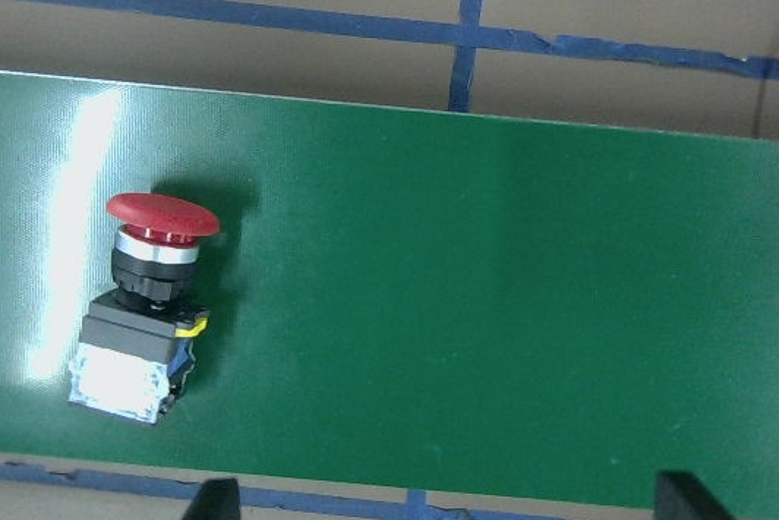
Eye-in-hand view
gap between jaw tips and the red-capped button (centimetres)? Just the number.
13.7
